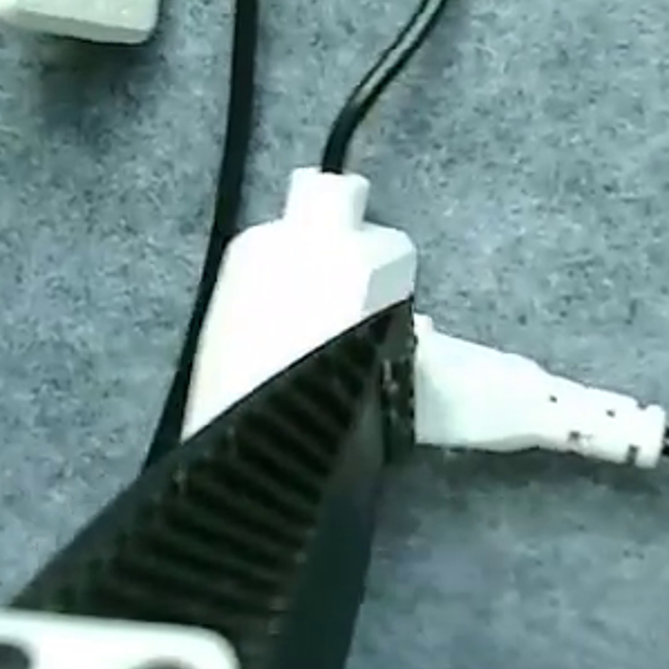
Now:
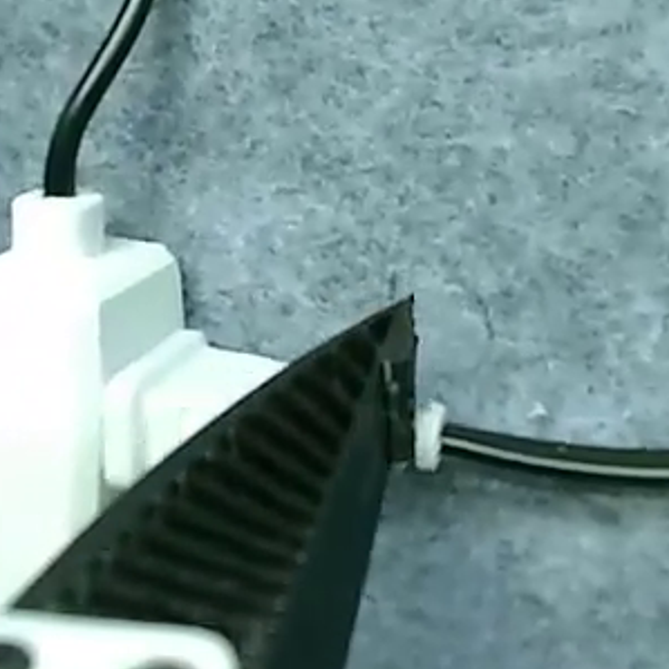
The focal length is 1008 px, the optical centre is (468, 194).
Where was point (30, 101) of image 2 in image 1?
[312, 89]
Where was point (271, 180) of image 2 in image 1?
[533, 195]
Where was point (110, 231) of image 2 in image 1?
[367, 217]
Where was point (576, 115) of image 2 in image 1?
out of view
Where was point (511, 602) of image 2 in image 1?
out of view
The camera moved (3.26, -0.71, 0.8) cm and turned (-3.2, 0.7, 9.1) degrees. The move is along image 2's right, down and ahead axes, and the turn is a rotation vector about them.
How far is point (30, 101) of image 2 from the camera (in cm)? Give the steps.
Match in image 1: (312, 89)
Lens distortion: small
Without the rotation = (312, 89) rotated by (3.2, -0.7, -9.1) degrees = (279, 59)
Disparity in x = 279 − 30 = 249 px
Pixels from centre = 279 − 468 = -189 px
Depth = (focal length × move right − pixels from centre × move ahead) ÷ disparity = (1008 × 3.26 − (-189) × 0.8) ÷ 249 = (3286.08 − (-151.2)) ÷ 249 = 3437.28 ÷ 249 = 13.8 cm
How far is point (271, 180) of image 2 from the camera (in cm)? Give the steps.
Match in image 1: (533, 195)
Lens distortion: small
Without the rotation = (533, 195) rotated by (3.2, -0.7, -9.1) degrees = (516, 130)
Disparity in x = 516 − 271 = 245 px
Pixels from centre = 516 − 468 = 48 px
Depth = (focal length × move right − pixels from centre × move ahead) ÷ disparity = (1008 × 3.26 − 48 × 0.8) ÷ 245 = (3286.08 − 38.4) ÷ 245 = 3247.68 ÷ 245 = 13.3 cm
